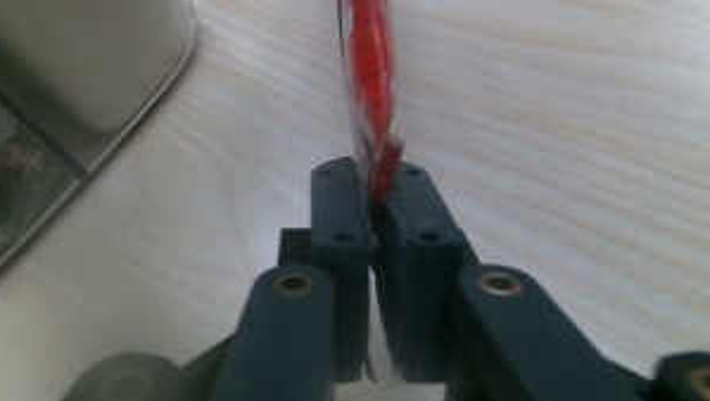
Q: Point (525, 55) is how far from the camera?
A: About 17.3 cm.
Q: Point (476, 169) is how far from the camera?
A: About 15.6 cm.
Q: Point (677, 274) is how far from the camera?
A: About 13.8 cm.
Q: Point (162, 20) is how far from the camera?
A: About 15.7 cm.
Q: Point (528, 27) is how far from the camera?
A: About 17.9 cm.
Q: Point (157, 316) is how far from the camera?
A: About 14.3 cm.
